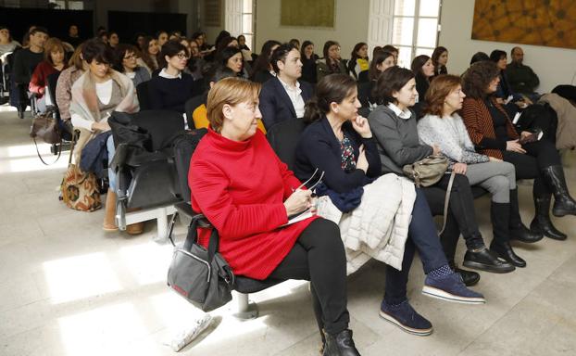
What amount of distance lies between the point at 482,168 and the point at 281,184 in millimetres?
1464

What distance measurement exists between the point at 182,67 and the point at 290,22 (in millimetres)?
7789

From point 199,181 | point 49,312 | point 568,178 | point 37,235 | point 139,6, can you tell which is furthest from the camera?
point 139,6

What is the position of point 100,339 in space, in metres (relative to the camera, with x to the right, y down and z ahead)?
(-0.81, 0.70, 2.34)

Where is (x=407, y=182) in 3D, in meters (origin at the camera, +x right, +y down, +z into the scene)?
(0.55, 0.02, 2.47)

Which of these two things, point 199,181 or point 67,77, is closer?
point 199,181

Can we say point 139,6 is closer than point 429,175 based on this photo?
No

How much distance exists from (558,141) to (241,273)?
3.54 metres

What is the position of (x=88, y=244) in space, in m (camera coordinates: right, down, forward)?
(-1.24, 0.41, 3.35)

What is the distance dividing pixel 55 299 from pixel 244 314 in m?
0.96

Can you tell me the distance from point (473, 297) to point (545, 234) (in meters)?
1.67

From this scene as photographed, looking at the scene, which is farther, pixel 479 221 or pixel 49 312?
pixel 479 221

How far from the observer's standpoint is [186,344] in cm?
231

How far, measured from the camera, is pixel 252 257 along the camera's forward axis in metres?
2.04

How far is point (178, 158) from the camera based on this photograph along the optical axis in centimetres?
227

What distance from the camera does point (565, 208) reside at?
3467mm

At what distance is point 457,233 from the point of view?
117 inches

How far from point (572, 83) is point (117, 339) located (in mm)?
7264

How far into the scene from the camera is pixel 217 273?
6.52ft

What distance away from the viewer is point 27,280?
2859 mm

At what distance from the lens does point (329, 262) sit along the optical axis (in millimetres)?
2018

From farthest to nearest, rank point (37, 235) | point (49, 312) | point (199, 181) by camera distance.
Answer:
point (37, 235), point (49, 312), point (199, 181)

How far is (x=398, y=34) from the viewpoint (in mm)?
9578
